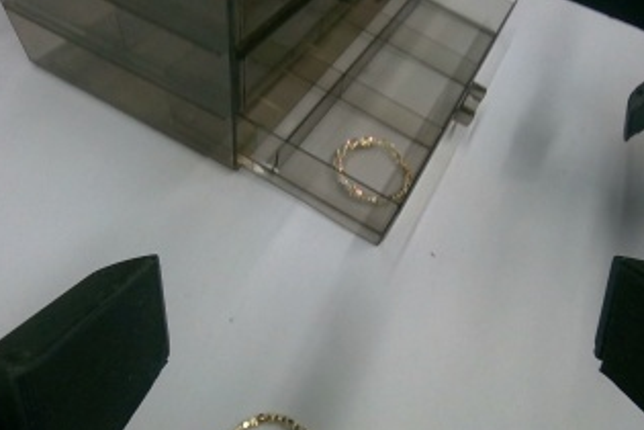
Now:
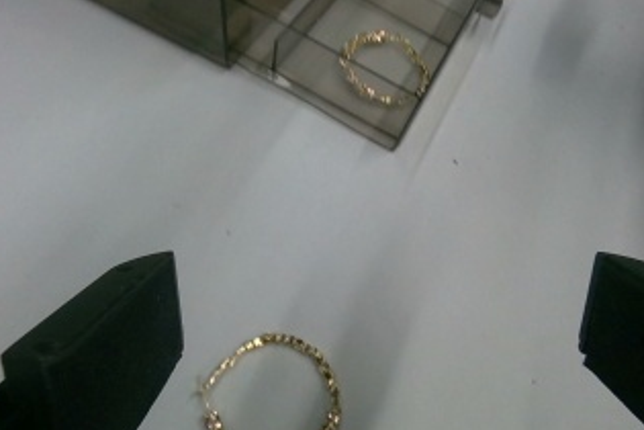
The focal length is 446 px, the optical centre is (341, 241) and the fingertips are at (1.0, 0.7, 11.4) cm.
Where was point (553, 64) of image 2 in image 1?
[520, 163]
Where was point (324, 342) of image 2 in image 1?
[312, 422]
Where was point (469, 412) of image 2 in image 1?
out of view
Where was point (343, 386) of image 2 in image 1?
out of view
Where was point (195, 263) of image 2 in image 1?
[200, 347]
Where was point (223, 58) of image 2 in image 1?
[232, 161]
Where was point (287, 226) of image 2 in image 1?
[282, 314]
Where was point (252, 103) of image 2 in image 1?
[254, 202]
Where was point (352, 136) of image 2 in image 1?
[342, 231]
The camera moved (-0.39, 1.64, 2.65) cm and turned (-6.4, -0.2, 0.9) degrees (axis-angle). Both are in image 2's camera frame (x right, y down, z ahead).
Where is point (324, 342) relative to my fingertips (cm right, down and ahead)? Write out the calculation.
Same point in image 1: (312, 422)
Lens distortion: small
Corrected for the turn = (312, 422) rotated by (6.4, 0.2, -0.9) degrees = (317, 367)
Parallax in y = 367 - 342 = 25 px
Pixels from centre = 367 - 241 = 126 px
Depth = (focal length * move down - pixels from centre * move ahead) / parallax = (446 * 1.64 - 126 * 2.65) / 25 = (731.44 - 333.9) / 25 = 397.54 / 25 = 15.9 cm
Right of the camera = (x - centre x) * depth / focal length = (324 - 341) * 15.9 / 446 = -0.6 cm
Down from the camera = (y - centre y) * depth / focal length = (342 - 241) * 15.9 / 446 = 3.6 cm
From the fingertips = (right, down, depth) - fingertips = (-0.6, 3.6, 15.9) - (1.0, 0.7, 11.4) = (-1.6, 2.9, 4.5) cm
Between the fingers? no
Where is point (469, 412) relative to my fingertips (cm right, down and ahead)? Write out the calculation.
Same point in image 1: out of view, so can't triangulate
Estimated depth ~ 15.7 cm
Right of the camera = (x - centre x) * depth / focal length = (469 - 341) * 15.7 / 446 = 4.5 cm
Down from the camera = (y - centre y) * depth / focal length = (412 - 241) * 15.7 / 446 = 6.0 cm
From the fingertips = (right, down, depth) - fingertips = (4.5, 6.0, 15.7) - (1.0, 0.7, 11.4) = (3.5, 5.3, 4.3) cm
Between the fingers? no
